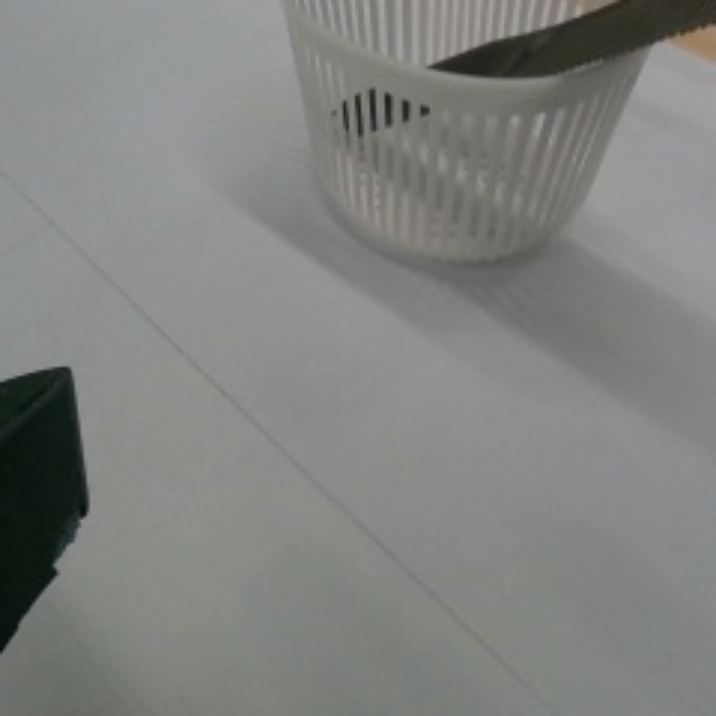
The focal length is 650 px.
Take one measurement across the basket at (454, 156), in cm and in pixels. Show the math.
True size ≈ 11.6 cm
Edge pixels: (308, 131), (610, 131)
Size in pixels = 610 - 308 = 302 px
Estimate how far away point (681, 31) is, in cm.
16.3
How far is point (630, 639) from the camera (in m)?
0.20
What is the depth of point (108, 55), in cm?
37.9
